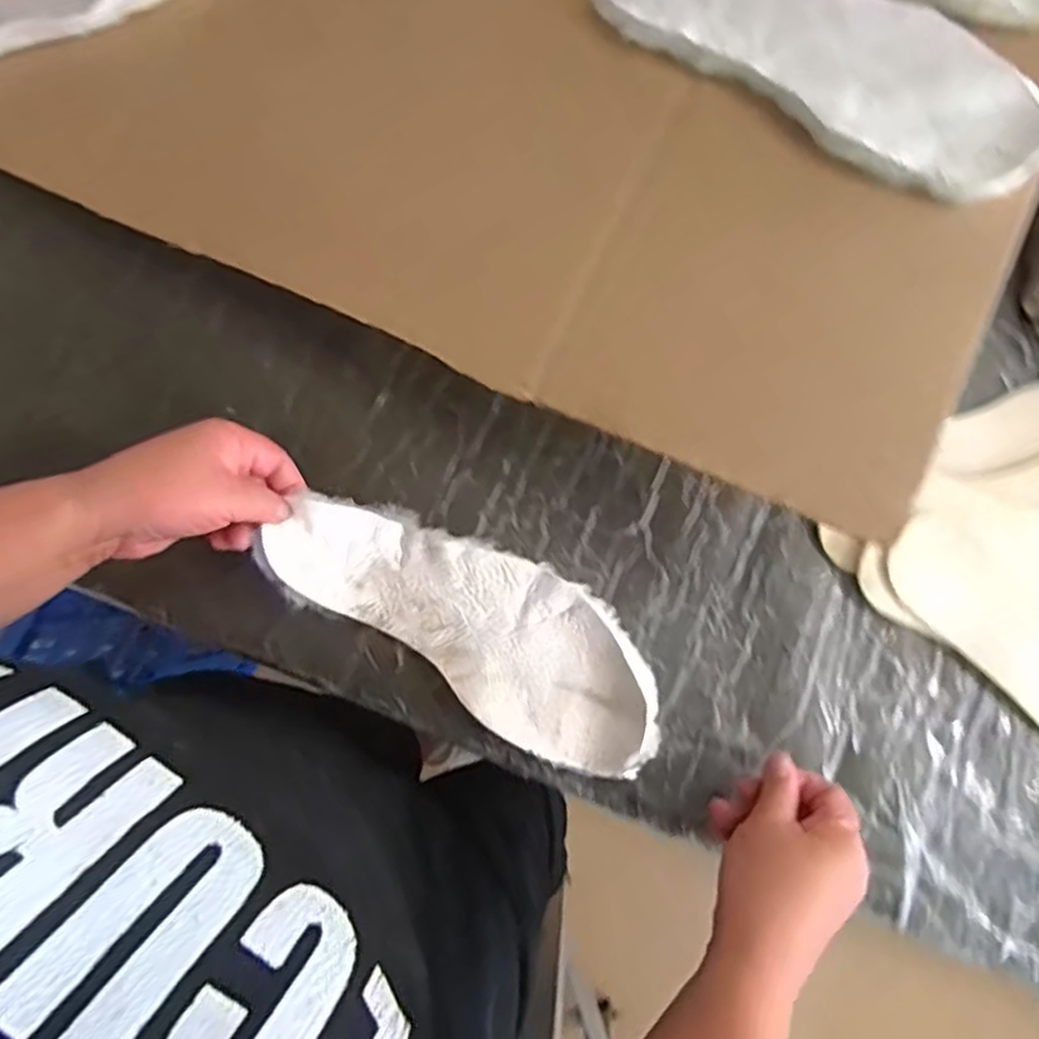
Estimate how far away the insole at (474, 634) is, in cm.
45.4
